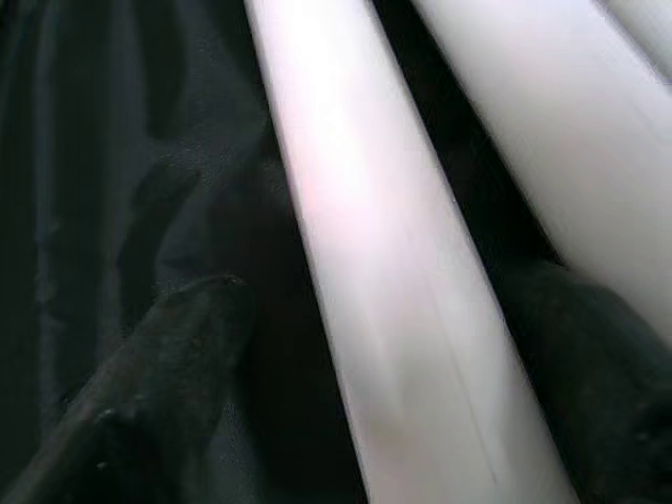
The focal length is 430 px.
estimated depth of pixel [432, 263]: 9 cm.
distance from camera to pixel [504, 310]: 9 cm.
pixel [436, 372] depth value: 8 cm.
